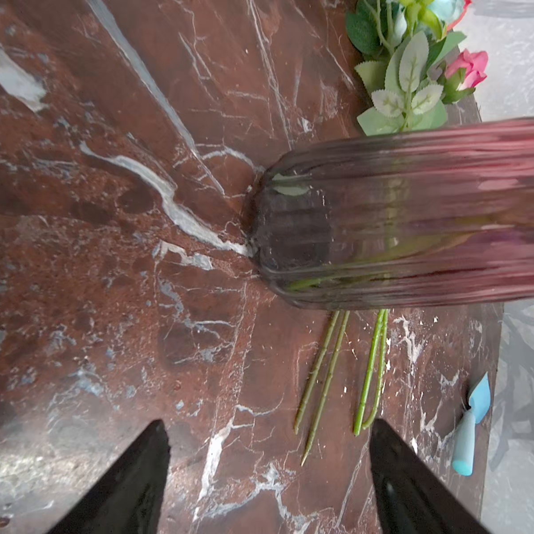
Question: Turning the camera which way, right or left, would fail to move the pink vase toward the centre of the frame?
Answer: Left

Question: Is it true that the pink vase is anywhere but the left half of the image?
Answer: Yes

